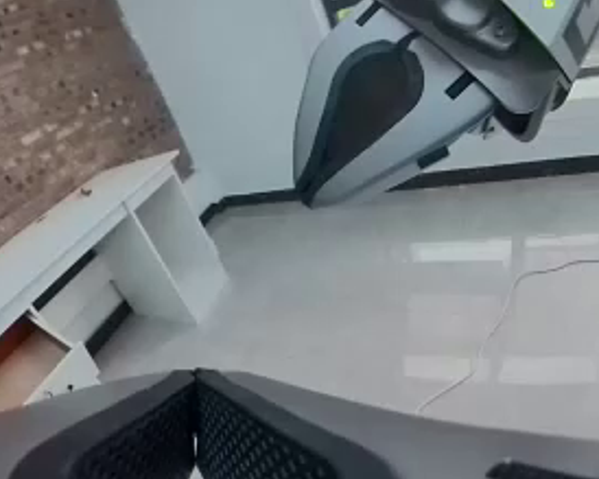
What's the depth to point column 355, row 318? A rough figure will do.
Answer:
Point column 355, row 318 appears at a camera distance of 54 in.
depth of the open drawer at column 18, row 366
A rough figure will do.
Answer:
The image puts the open drawer at column 18, row 366 at a depth of 30 in.
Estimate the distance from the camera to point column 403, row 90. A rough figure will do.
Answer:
The z-distance from the camera to point column 403, row 90 is 6 in.
